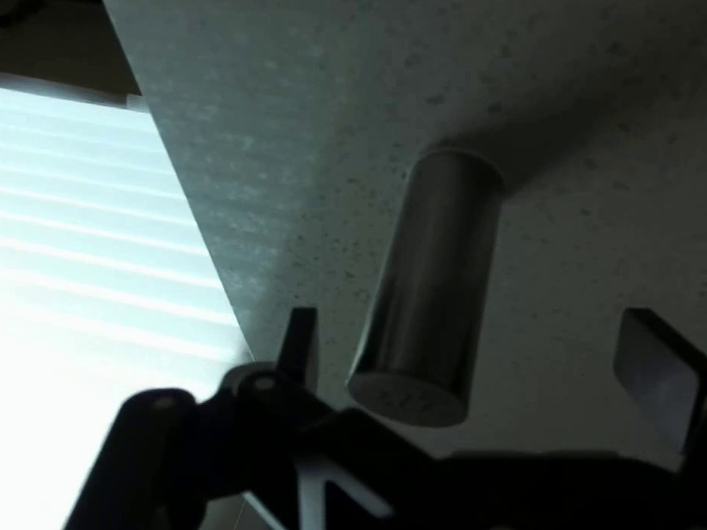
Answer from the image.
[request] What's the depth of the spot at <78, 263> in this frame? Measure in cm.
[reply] It's roughly 83 cm from the lens.
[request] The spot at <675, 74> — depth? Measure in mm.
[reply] The depth is 140 mm.
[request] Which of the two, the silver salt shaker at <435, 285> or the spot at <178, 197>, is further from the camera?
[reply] That's the spot at <178, 197>.
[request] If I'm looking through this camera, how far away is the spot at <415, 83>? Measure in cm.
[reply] The depth is 16 cm.
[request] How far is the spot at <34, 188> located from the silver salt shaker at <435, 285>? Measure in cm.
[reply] That's roughly 95 cm.
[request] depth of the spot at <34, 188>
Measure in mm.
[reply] The depth is 918 mm.
